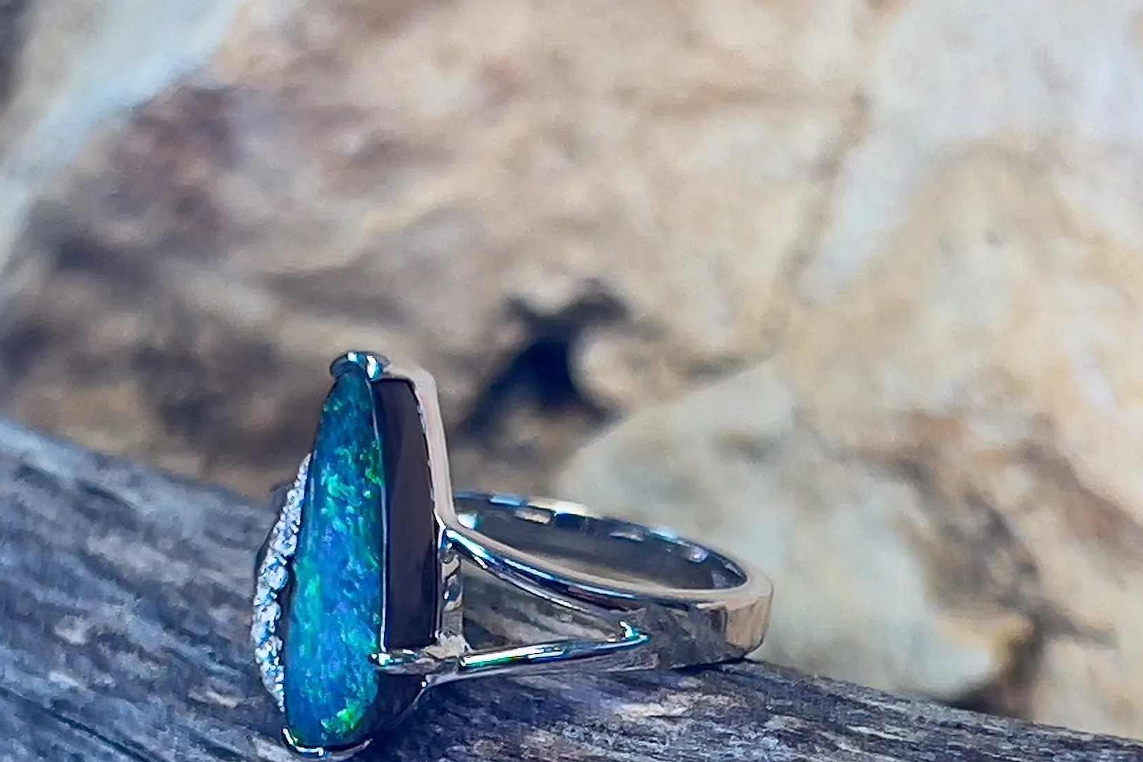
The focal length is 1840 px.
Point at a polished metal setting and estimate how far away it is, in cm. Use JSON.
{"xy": [539, 565], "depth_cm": 8.2}
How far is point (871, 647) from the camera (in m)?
0.10
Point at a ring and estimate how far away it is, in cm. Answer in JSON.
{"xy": [416, 560], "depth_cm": 8.2}
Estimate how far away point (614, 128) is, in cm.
11.1
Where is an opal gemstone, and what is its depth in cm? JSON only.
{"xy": [339, 576], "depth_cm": 8.2}
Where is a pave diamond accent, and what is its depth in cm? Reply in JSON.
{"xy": [276, 588], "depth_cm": 8.4}
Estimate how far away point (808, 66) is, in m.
0.11
